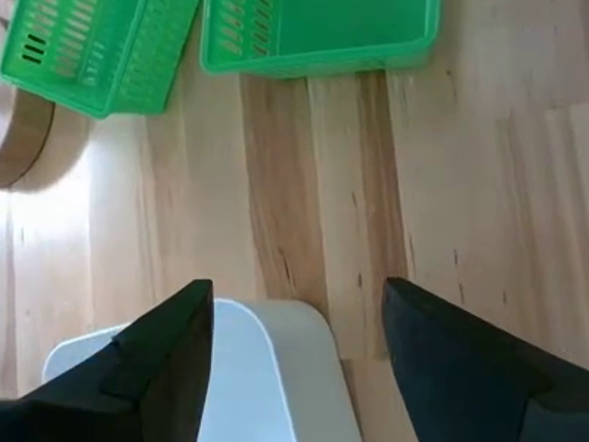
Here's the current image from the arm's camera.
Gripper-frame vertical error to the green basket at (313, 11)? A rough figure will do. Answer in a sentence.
Move 7 centimetres up.

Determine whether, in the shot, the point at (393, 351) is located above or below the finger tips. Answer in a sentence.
In the shot, the point at (393, 351) is below the finger tips.

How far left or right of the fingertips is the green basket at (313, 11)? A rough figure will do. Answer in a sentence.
That's 2 centimetres to the right.

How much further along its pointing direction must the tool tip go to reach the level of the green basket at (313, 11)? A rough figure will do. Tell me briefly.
20 centimetres in the pointing direction.

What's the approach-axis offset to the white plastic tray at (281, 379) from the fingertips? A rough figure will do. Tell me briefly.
Looks like 6 centimetres.

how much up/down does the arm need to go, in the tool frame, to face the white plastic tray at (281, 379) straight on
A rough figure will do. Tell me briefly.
Looks like 7 centimetres down.

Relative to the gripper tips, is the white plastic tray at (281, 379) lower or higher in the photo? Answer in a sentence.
In the photo, the white plastic tray at (281, 379) appears lower than the gripper tips.

